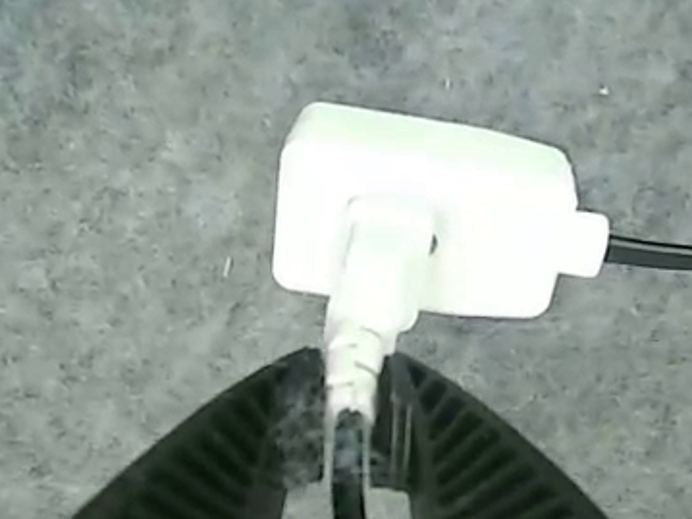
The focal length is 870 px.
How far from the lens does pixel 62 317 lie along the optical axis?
0.184 metres

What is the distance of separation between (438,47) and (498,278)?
4.1 centimetres

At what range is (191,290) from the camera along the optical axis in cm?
17.8

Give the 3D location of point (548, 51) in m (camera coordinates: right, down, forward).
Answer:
(0.035, -0.036, 0.146)

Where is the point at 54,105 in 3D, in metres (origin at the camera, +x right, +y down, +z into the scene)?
(-0.052, -0.028, 0.162)

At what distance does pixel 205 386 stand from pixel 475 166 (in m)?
0.084

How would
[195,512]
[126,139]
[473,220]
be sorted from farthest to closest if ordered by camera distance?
[126,139] → [473,220] → [195,512]

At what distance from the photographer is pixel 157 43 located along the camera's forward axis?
154 millimetres

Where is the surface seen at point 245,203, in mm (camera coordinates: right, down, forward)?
(-19, -11, 167)

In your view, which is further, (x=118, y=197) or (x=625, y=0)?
(x=118, y=197)

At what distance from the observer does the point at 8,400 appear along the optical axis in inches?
7.72

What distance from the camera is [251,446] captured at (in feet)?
0.359

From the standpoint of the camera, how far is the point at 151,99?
159 mm

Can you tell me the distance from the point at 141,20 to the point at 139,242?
4.4cm

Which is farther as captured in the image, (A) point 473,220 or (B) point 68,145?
(B) point 68,145

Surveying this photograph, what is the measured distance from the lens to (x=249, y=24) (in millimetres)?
150

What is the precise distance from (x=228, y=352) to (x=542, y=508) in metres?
0.099

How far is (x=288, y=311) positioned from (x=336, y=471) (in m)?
0.064

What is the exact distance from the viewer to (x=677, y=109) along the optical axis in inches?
5.84

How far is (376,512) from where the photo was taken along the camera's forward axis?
0.200 m

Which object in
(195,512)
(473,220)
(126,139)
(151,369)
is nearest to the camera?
(195,512)

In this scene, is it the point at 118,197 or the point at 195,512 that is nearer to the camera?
the point at 195,512

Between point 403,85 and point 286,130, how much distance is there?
0.023 m
